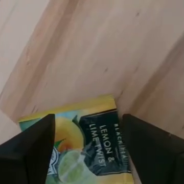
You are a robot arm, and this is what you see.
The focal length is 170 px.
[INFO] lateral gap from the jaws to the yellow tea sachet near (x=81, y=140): left: 0.6 cm
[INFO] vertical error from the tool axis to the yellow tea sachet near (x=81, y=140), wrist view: down: 1.4 cm
